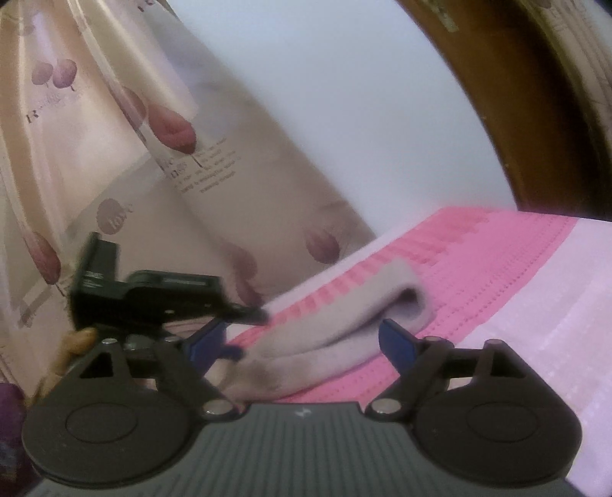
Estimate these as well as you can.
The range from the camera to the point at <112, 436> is 3.9 cm.
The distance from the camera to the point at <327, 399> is 23.8 cm.
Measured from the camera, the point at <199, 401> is 5.8 cm away.
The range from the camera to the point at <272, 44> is 46.1 cm.
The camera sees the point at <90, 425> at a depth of 3.9 cm.
